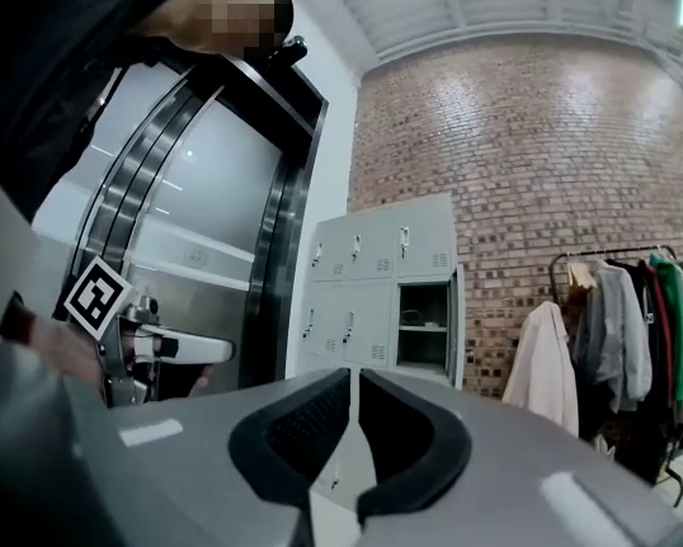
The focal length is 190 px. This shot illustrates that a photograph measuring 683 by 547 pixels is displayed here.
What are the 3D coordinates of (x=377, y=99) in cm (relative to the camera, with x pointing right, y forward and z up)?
(47.9, 216.4, 252.0)

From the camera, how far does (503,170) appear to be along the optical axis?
1.081m

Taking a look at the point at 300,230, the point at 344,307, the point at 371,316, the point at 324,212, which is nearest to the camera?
the point at 371,316

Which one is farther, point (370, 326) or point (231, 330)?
point (231, 330)

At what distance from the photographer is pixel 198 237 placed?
0.926m

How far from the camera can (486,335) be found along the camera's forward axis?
956mm

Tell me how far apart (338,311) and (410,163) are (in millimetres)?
1501

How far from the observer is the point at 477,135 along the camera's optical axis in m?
1.248

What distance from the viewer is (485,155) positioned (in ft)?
3.880

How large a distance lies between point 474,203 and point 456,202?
135 mm

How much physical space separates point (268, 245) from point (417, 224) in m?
0.985

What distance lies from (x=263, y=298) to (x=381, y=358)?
822mm

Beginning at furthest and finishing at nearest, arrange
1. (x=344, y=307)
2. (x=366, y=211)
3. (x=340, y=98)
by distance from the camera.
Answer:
(x=340, y=98) → (x=366, y=211) → (x=344, y=307)

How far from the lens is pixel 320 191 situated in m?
1.525

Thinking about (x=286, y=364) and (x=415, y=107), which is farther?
(x=415, y=107)

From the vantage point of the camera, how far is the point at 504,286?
0.958m

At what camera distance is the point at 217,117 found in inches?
37.69

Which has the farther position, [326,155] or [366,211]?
[326,155]

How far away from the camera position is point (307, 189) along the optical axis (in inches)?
53.37

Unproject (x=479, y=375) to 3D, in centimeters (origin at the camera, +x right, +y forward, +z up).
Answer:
(82.2, 91.8, -62.5)

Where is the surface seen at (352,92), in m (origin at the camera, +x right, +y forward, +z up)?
(0.116, 2.316, 2.838)

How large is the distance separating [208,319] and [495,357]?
5.462 feet

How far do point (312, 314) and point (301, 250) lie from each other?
1.420 feet
